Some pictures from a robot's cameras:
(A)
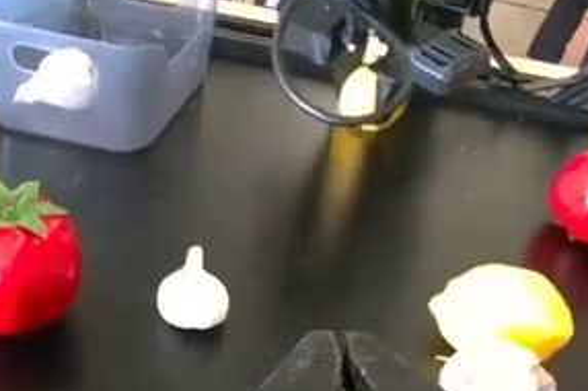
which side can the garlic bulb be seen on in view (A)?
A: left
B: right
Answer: A
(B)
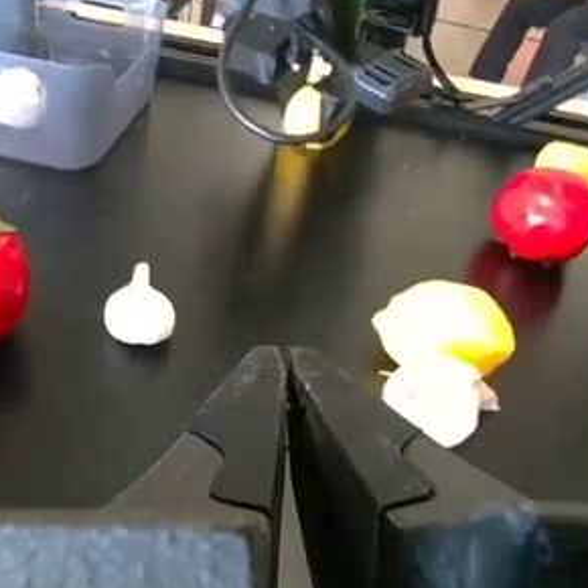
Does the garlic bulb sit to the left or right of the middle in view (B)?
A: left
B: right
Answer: A
